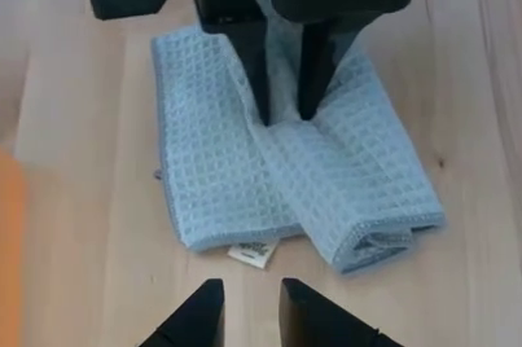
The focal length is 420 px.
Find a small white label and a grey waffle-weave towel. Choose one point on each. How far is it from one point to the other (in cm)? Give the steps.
Small white label: at (253, 253), depth ≈ 25.7 cm
Grey waffle-weave towel: at (323, 176), depth ≈ 23.0 cm
Offset across the image ≈ 5.6 cm
Depth offset = 25.7 - 23.0 = 2.7 cm
Straight-line distance = sqrt(offset across the image^2 + depth offset^2) = sqrt(5.6^2 + 2.7^2) = 6.2 cm
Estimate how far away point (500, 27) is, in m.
0.25
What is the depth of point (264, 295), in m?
0.25
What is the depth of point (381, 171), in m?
0.23
